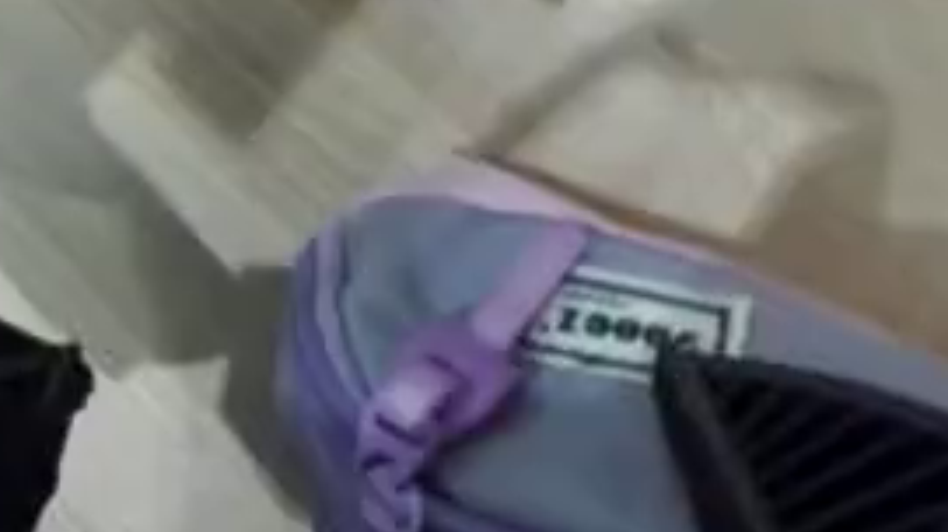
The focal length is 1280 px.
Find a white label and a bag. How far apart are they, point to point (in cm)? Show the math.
White label: pixel (613, 316), depth ~ 22.5 cm
Bag: pixel (491, 309), depth ~ 21.5 cm
Difference across the image ~ 2.3 cm
Depth difference = 22.5 - 21.5 = 1.0 cm
Distance = sqrt(difference across the image**2 + depth difference**2) = sqrt(2.3**2 + 1.0**2) = 2.5 cm
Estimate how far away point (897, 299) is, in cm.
25.0
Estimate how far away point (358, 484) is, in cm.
20.0
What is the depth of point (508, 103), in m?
0.269
